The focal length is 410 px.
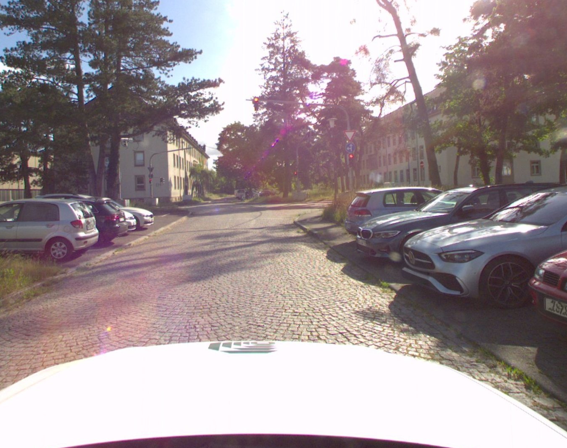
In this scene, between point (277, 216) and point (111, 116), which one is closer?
point (277, 216)

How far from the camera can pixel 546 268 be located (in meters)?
4.40

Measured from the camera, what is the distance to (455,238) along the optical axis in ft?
19.3

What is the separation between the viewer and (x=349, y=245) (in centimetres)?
1146

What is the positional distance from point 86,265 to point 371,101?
2334 cm

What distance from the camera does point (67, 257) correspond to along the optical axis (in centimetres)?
937

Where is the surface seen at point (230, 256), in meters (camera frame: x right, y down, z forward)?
(-1.30, 0.75, 9.70)

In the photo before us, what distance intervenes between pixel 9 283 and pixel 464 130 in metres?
34.3

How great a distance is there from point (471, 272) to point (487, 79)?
29.1 ft

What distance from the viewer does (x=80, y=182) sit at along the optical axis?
50.5m

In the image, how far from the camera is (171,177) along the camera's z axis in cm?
5900

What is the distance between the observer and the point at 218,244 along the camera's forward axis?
468 inches

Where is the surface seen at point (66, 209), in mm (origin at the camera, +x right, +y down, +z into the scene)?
(-5361, -343, 9479)

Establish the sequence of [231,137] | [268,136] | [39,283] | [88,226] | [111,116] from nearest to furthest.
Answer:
[39,283] < [88,226] < [111,116] < [268,136] < [231,137]

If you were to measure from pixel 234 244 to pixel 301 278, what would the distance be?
16.5 feet

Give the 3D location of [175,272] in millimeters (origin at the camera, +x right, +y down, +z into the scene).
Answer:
(-2131, 927, 7847)

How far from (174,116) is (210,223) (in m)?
10.2

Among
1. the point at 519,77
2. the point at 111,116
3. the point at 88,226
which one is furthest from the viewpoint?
the point at 111,116

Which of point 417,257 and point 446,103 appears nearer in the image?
point 417,257

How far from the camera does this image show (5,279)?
6.91m

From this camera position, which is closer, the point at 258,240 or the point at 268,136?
the point at 258,240

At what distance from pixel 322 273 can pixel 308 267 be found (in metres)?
0.74

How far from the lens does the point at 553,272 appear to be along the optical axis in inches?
168
